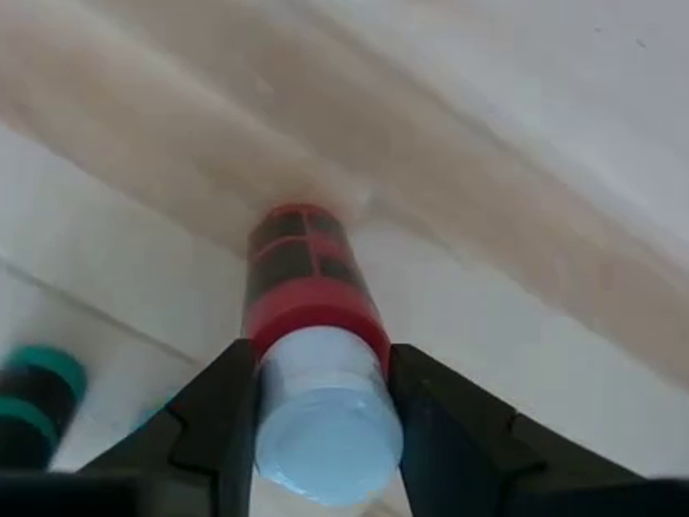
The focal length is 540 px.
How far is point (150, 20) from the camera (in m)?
0.16
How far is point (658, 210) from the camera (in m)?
0.18
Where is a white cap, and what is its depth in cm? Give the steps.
Location: (331, 434)
Edge pixels: (328, 327), (328, 504)
Apparent size = 504 - 327 = 177 px
Physical size ~ 3.0 cm
Depth = focal length * physical size / apparent size = 540 * 3.0 / 177 = 9.2 cm
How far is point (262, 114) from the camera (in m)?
0.17
